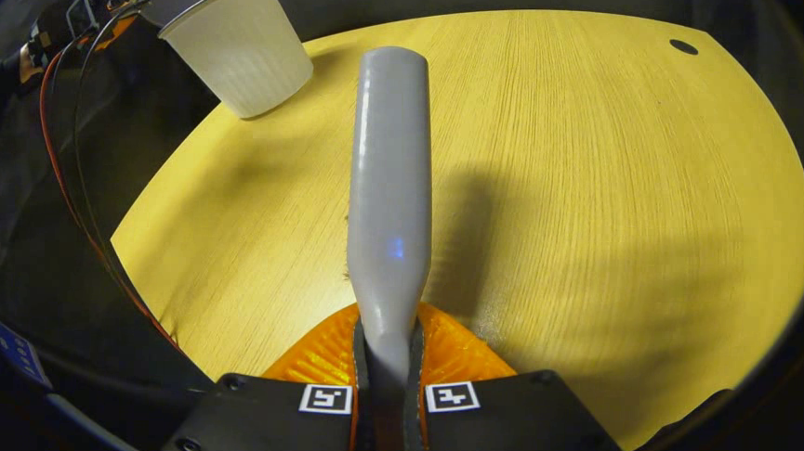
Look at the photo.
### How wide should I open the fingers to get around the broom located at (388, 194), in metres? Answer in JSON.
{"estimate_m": 0.029}

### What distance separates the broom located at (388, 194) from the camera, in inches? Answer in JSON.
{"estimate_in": 4.2}

